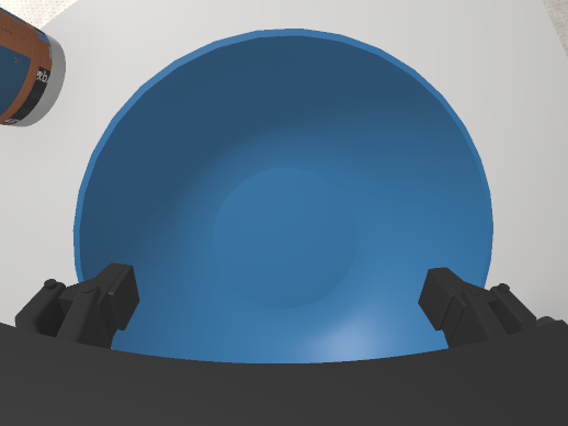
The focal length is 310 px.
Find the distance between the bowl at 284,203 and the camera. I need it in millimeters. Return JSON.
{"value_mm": 158}
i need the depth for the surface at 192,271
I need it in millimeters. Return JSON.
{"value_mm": 155}
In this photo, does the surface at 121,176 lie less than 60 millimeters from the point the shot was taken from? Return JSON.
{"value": false}
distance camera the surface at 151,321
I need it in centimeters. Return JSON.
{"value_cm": 13.4}
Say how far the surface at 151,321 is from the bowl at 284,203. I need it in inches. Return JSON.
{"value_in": 3.5}
